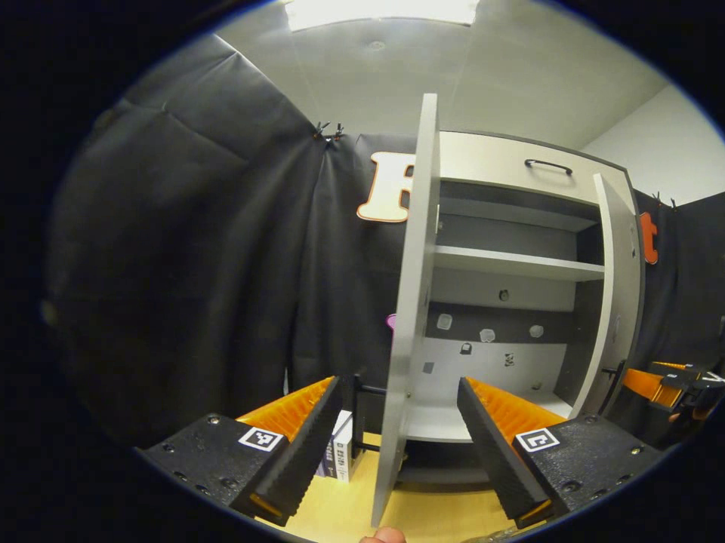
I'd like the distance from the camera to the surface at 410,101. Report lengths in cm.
138.5
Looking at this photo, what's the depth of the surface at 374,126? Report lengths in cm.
178.7
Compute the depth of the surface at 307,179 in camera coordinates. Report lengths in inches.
28.7
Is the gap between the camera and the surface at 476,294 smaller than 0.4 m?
No
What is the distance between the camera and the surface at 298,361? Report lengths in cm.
68.2
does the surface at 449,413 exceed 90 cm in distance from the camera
No
